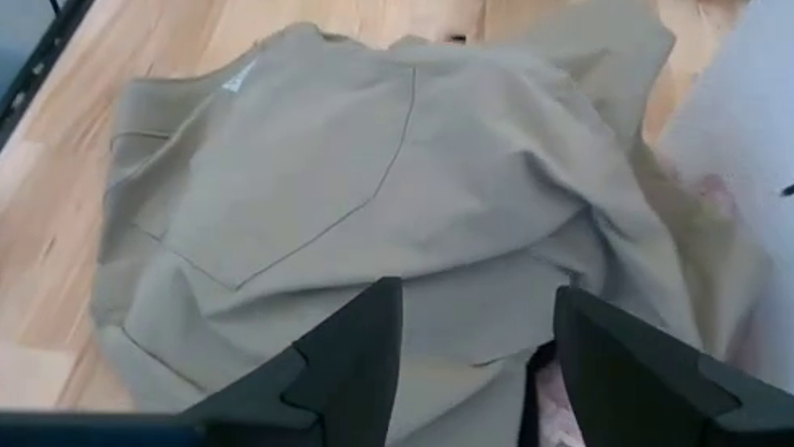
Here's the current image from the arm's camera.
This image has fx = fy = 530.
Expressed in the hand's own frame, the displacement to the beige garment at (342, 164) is 49 mm to the left, 1 mm up and 138 mm forward.
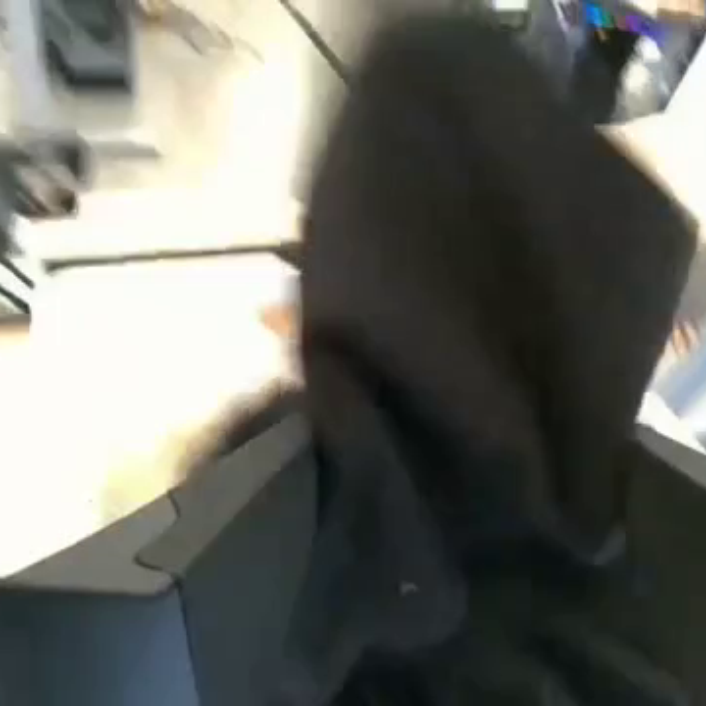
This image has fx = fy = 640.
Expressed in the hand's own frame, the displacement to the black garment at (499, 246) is 4 mm to the right, 36 mm up and 6 mm forward.
